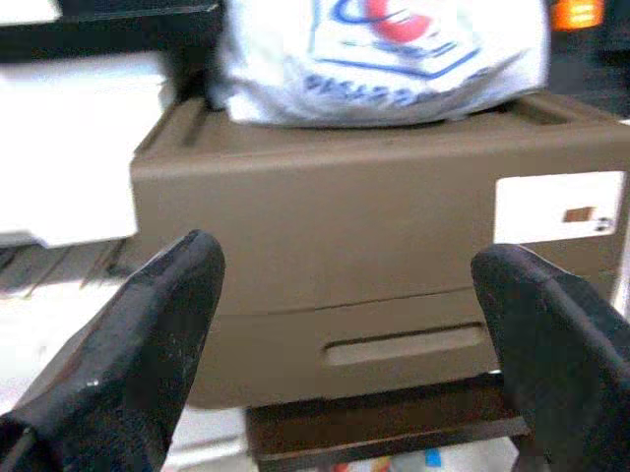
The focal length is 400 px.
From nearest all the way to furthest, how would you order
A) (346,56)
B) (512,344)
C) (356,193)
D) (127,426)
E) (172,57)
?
(127,426) < (512,344) < (356,193) < (346,56) < (172,57)

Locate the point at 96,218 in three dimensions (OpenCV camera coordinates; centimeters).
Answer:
(-22.1, -1.3, 39.5)

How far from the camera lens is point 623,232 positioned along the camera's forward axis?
0.289 m

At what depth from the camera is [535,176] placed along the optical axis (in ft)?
0.882

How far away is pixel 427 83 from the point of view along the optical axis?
31.1 centimetres

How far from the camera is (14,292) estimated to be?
499 mm

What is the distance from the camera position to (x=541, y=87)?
14.74 inches

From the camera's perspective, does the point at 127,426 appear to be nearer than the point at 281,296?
Yes

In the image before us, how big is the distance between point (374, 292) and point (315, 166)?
0.328ft

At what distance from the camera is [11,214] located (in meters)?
0.379

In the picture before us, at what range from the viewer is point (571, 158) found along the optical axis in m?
0.268

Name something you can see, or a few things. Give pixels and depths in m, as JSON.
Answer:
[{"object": "brown box", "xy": [394, 265], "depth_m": 0.280}]

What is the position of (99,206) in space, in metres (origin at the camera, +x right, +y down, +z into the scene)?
(-0.214, -0.024, 0.388)

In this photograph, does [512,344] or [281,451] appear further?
[281,451]

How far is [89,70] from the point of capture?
1.127ft

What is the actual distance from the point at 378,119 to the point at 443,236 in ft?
0.408

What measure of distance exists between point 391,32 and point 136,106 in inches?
8.86

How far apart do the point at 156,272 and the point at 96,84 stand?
356 millimetres
